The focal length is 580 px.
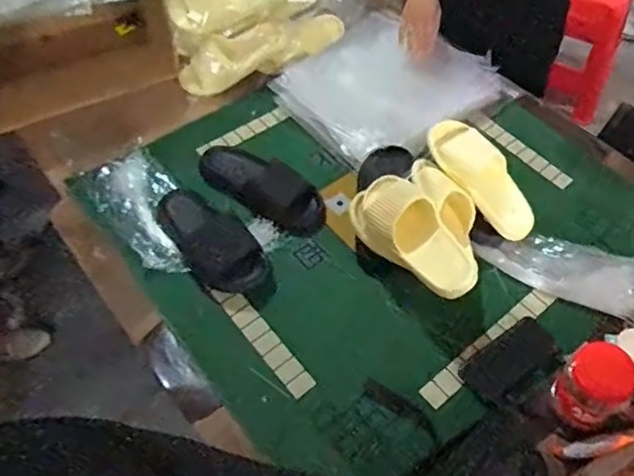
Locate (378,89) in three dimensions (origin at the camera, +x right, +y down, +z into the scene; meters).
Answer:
(0.133, -0.317, 1.218)

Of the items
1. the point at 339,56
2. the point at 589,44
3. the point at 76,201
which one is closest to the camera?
the point at 76,201

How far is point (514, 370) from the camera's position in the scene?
87.3 cm

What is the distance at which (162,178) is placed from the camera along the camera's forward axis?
3.595 ft

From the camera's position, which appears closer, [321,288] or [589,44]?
[321,288]

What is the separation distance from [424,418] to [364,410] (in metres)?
0.089

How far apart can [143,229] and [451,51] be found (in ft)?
2.417

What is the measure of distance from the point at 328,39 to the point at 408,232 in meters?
0.637

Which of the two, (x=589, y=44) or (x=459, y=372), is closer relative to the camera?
(x=459, y=372)

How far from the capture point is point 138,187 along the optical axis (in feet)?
3.623

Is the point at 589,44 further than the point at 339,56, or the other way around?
the point at 589,44

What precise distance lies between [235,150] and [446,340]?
21.65 inches

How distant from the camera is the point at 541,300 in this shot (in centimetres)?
97.4

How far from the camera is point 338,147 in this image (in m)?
1.161

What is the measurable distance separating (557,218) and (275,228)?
1.710 feet

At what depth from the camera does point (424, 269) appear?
88.5 cm

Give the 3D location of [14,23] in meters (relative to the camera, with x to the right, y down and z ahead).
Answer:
(-0.509, -0.365, 1.041)

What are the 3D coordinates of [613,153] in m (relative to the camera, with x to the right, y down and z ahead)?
(0.613, -0.174, 1.128)

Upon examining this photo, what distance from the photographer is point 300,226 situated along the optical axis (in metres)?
1.063

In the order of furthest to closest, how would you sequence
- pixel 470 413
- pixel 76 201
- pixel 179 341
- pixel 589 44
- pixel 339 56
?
pixel 589 44 → pixel 339 56 → pixel 76 201 → pixel 179 341 → pixel 470 413

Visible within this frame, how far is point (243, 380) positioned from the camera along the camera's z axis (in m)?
0.891

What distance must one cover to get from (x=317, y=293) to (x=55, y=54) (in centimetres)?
69.1

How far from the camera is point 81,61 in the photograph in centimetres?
121.8
